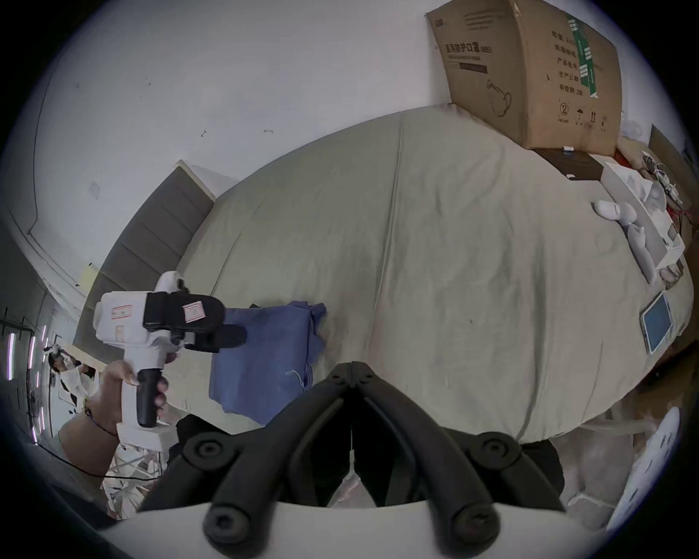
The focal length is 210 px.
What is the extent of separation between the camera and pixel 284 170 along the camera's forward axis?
2.590 feet

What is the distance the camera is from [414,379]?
0.744 ft

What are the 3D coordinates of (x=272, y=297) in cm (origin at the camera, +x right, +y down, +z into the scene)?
(-15.3, 3.6, 39.1)

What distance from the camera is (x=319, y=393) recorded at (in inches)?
3.10

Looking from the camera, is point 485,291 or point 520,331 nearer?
point 520,331

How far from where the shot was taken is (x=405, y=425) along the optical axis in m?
0.056

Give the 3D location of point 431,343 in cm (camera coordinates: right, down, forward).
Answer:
(10.4, 8.1, 24.2)

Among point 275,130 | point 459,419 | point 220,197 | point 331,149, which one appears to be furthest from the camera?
point 220,197

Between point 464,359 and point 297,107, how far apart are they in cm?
114.7

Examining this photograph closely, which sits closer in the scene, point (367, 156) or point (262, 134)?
point (367, 156)

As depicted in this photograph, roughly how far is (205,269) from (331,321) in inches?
21.98

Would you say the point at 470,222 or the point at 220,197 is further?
the point at 220,197

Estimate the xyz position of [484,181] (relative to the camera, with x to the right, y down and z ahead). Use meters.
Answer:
(0.286, -0.210, 0.346)

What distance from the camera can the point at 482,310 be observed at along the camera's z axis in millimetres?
235

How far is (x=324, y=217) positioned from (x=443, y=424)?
1.471 ft

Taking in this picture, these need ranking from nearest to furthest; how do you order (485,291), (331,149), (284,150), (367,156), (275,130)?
(485,291), (367,156), (331,149), (275,130), (284,150)

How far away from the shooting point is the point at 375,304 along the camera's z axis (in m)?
0.301

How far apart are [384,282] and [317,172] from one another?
509 mm

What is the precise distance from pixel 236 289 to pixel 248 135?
0.923 meters

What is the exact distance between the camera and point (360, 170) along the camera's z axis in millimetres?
526

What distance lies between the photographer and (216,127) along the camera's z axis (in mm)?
766

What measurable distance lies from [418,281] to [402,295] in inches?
1.21

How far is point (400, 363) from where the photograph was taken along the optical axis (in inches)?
9.60
